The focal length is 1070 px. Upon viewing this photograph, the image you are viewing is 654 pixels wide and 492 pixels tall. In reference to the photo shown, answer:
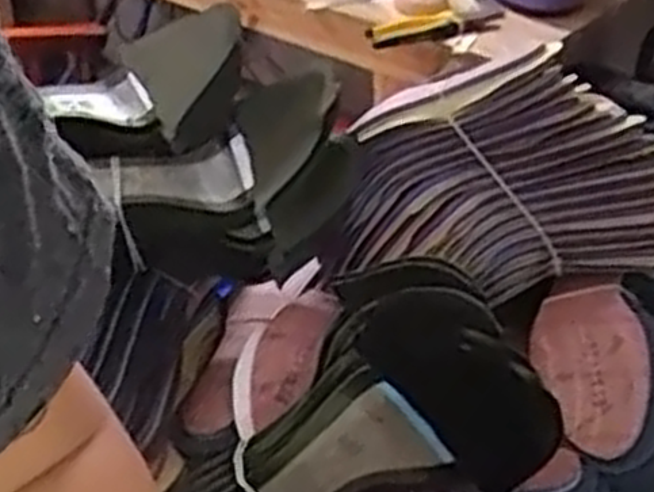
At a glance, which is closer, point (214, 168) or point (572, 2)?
point (214, 168)

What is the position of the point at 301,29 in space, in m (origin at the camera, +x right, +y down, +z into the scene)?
(-0.042, -0.351, 1.727)

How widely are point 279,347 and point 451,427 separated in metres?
0.17

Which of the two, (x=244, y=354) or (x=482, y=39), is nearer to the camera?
(x=244, y=354)

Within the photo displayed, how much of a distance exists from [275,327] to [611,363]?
0.24 m

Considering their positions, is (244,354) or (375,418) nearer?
(375,418)

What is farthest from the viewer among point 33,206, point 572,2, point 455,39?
point 572,2

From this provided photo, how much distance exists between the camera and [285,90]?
2.616 feet

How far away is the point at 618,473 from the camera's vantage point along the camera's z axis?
69.3 cm

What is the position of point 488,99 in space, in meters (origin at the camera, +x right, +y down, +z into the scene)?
(0.116, -0.106, 0.771)

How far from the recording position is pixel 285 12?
1.73 metres

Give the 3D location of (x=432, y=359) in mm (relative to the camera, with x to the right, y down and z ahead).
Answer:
(63, 68, 638)

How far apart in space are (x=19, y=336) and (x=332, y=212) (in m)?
0.56

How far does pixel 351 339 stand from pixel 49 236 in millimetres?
408

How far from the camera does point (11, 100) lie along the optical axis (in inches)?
10.88

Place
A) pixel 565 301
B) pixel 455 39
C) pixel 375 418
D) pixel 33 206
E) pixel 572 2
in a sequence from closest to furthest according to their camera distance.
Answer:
pixel 33 206 → pixel 375 418 → pixel 565 301 → pixel 455 39 → pixel 572 2

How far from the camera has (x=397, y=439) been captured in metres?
0.67

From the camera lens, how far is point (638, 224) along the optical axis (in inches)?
31.15

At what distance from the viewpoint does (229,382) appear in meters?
0.80

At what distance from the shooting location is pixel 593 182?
2.619ft

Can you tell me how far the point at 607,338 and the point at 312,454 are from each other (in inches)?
8.67

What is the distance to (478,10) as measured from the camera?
162.7cm

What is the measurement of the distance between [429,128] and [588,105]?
0.12 meters
